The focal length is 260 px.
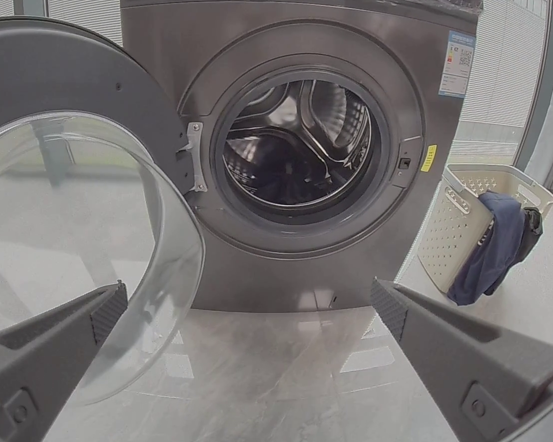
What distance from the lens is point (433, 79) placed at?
1.157 ft

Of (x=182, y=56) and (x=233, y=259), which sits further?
(x=233, y=259)

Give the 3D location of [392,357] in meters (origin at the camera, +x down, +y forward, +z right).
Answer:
(0.361, 0.634, 0.298)

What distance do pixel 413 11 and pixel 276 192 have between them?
47.7 centimetres

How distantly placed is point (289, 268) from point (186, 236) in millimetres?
332

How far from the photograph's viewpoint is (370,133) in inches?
17.61

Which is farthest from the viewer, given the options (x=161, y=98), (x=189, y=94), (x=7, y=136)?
(x=189, y=94)

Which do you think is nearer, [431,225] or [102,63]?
[102,63]

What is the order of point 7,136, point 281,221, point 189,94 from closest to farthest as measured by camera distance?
point 7,136, point 189,94, point 281,221

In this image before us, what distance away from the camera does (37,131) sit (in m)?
0.149

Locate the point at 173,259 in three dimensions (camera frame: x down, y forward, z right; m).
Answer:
(0.055, 0.326, -0.131)

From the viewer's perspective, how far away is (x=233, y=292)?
0.638 m

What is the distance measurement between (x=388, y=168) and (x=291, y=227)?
0.216 metres

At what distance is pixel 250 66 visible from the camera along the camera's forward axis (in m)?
0.328

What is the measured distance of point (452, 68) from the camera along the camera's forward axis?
13.46 inches

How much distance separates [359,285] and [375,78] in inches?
19.41

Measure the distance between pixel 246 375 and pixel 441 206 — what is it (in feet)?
2.340

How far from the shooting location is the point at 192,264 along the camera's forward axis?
0.312 meters

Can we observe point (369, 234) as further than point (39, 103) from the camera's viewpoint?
Yes

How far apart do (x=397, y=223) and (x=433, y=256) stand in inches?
15.70

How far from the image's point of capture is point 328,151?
2.438 feet

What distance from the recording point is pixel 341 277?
63.2 cm

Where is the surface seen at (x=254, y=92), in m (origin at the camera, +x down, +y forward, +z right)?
(-0.187, 0.347, -0.030)
